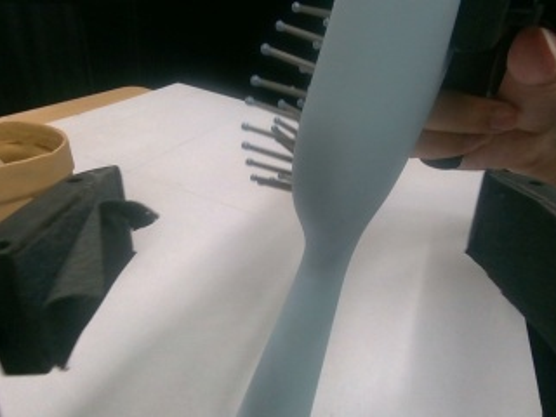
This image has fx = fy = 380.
Seen from the camera, the brush handle near [324, 287] lies at a depth of 4.6 inches.
The additional distance from the camera to pixel [530, 58], beyond pixel [122, 252], is 3.1 inches.
Pixel [285, 242] is at a depth of 16.0 inches.
A string stretched from the brush handle near [324, 287] to pixel [546, 52] would measure 6.0 inches.
In the comparison between pixel [546, 52] and pixel [530, 289], the closer to the camera is pixel [530, 289].
The depth at pixel [537, 289] is 2.9 inches.
The camera is separated from pixel [56, 280] by 2.9 inches.
